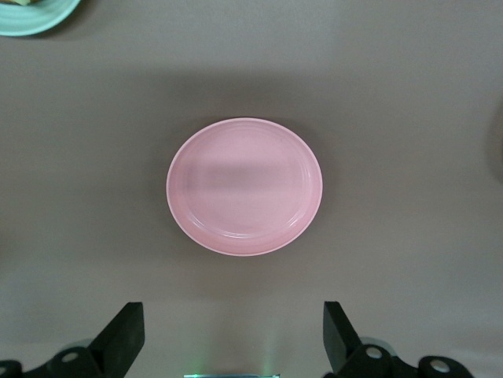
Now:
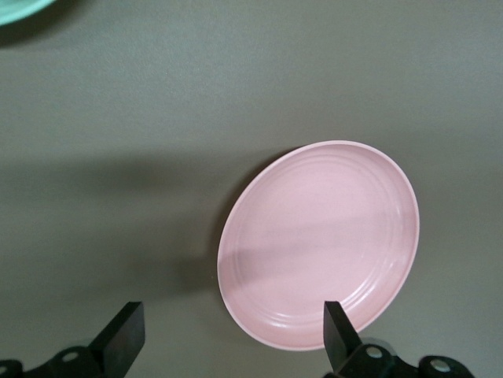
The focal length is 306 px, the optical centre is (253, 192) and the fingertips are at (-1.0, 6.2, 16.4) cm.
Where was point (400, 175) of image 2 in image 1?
[309, 150]
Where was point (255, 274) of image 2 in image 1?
[197, 192]
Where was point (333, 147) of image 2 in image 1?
[258, 122]
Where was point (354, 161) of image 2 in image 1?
[277, 133]
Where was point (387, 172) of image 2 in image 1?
[301, 147]
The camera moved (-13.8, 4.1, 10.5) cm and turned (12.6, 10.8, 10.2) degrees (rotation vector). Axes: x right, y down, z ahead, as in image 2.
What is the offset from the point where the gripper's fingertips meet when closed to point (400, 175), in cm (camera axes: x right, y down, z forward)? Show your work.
Match in image 1: (309, 150)
Lens distortion: small
Corrected for the turn = (309, 150) rotated by (-12.6, -10.8, -10.2) degrees = (248, 214)
Parallax in x = 248 − 400 = -152 px
Pixels from centre = 248 − 253 = -5 px
Depth = (focal length × move right − pixels from centre × move ahead) ÷ parallax = (306 × (-13.8) − (-5) × 10.5) ÷ (-152) = (-4222.8 − (-52.5)) ÷ (-152) = -4170.3 ÷ (-152) = 27.4 cm
Right of the camera = (x − centre x) × depth ÷ focal length = (400 − 253) × 27.4 ÷ 306 = 13.2 cm
Down from the camera = (y − centre y) × depth ÷ focal length = (175 − 192) × 27.4 ÷ 306 = -1.5 cm
Offset = (right, down, depth) − fingertips = (13.2, -1.5, 27.4) − (-1.0, 6.2, 16.4) = (14.2, -7.7, 11.0) cm
Would the fingertips close on that exact spot? no
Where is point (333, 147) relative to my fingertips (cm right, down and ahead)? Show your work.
Match in image 1: (258, 122)
Lens distortion: small
Corrected for the turn = (258, 122) rotated by (-12.6, -10.8, -10.2) degrees = (194, 195)
Parallax in x = 194 − 333 = -139 px
Pixels from centre = 194 − 253 = -59 px
Depth = (focal length × move right − pixels from centre × move ahead) ÷ parallax = (306 × (-13.8) − (-59) × 10.5) ÷ (-139) = (-4222.8 − (-619.5)) ÷ (-139) = -3603.3 ÷ (-139) = 25.9 cm
Right of the camera = (x − centre x) × depth ÷ focal length = (333 − 253) × 25.9 ÷ 306 = 6.8 cm
Down from the camera = (y − centre y) × depth ÷ focal length = (147 − 192) × 25.9 ÷ 306 = -3.8 cm
Offset = (right, down, depth) − fingertips = (6.8, -3.8, 25.9) − (-1.0, 6.2, 16.4) = (7.8, -10.0, 9.5) cm
Would the fingertips close on that exact spot? no
